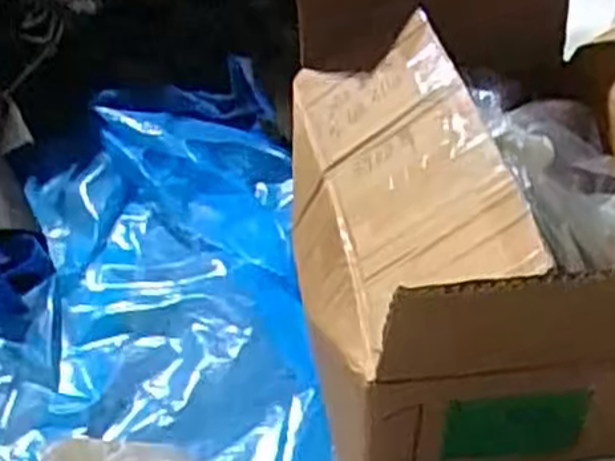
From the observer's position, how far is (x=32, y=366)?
33.14 inches

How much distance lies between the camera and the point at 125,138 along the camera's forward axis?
105.5cm

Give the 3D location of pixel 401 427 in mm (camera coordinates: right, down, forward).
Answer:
(59, 124, 601)

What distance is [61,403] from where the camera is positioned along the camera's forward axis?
81.7cm

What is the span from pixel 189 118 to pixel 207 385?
15.38 inches

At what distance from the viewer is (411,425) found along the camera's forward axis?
23.64 inches

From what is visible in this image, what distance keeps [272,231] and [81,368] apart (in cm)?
24.9

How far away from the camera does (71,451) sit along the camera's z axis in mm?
582

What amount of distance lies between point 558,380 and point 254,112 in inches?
23.75

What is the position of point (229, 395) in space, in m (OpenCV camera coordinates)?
(-0.068, 0.142, 0.815)

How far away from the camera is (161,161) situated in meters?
1.043

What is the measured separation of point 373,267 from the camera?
0.654 meters

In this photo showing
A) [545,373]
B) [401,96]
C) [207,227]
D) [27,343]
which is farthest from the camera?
[207,227]

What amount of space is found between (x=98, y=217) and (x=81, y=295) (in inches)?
5.54

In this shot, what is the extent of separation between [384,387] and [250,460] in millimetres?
244

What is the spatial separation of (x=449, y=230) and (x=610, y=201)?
182 mm

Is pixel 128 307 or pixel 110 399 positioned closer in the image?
pixel 110 399

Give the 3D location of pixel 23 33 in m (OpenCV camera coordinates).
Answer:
(-0.352, -0.243, 1.158)

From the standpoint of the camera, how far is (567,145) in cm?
76.5

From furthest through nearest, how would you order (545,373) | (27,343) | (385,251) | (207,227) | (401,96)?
(207,227)
(27,343)
(401,96)
(385,251)
(545,373)

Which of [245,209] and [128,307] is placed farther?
[245,209]

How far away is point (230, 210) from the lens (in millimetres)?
998
